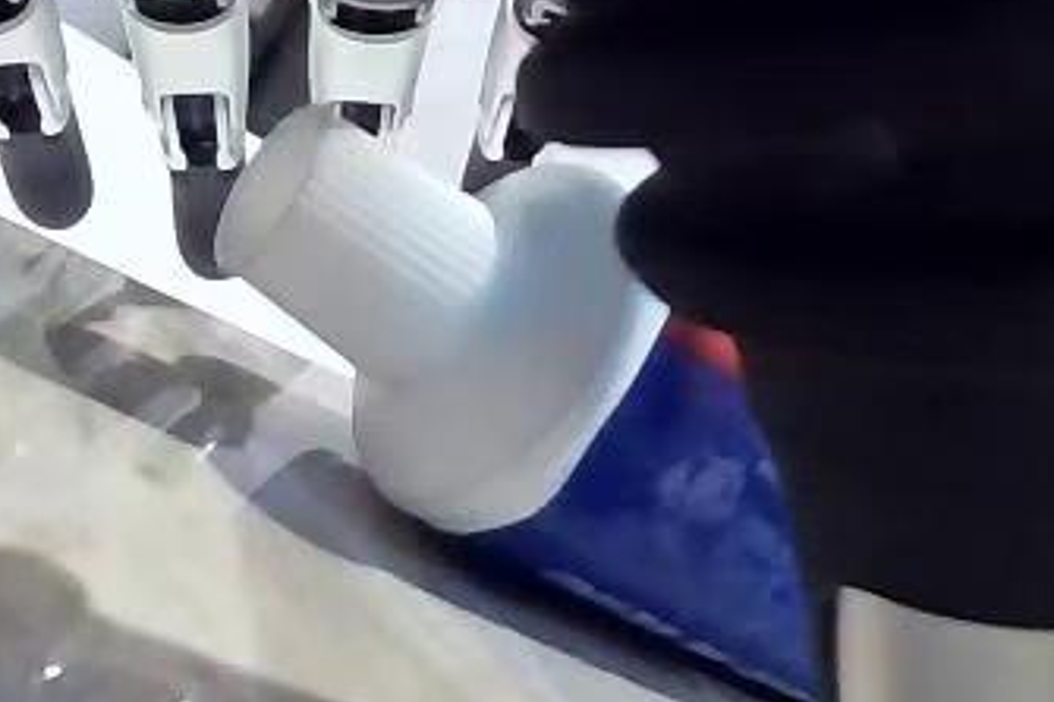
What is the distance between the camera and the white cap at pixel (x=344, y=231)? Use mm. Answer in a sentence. In camera coordinates, the white cap at pixel (x=344, y=231) has a depth of 106 mm.
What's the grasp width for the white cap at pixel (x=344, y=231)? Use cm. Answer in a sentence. The width across the white cap at pixel (x=344, y=231) works out to 3.2 cm.
